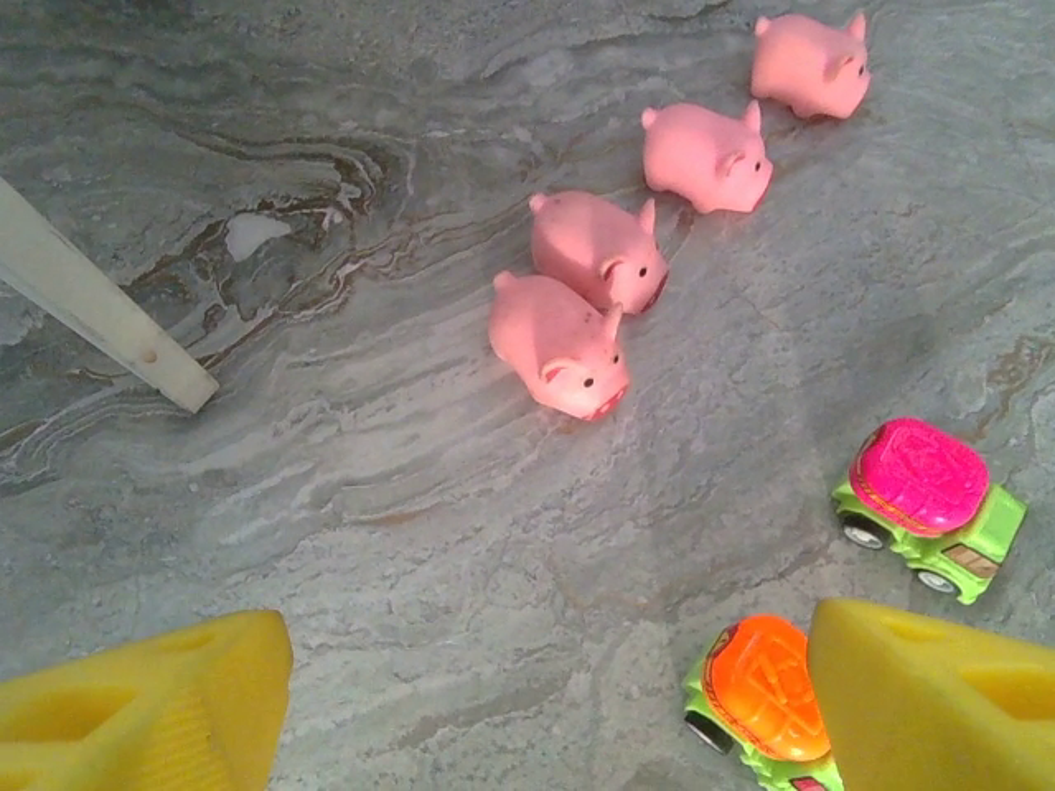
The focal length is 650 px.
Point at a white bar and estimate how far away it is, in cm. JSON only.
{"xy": [42, 264], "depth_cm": 12.6}
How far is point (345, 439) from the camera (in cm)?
19.5
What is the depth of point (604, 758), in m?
0.166
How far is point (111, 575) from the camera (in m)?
0.177
